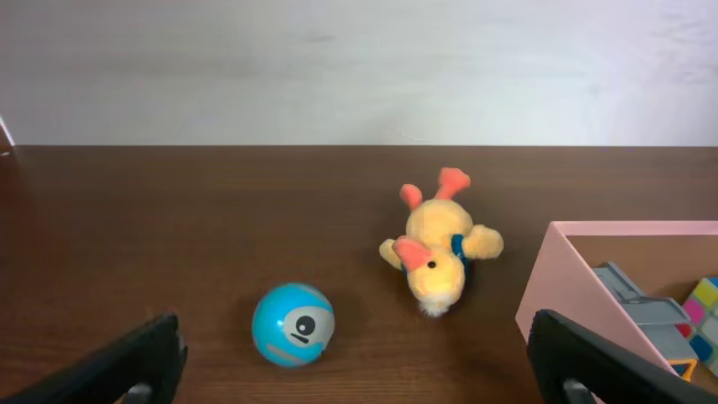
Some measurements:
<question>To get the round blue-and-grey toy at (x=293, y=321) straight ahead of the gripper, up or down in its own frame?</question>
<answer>down</answer>
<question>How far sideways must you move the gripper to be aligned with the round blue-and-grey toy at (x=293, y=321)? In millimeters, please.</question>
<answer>43 left</answer>
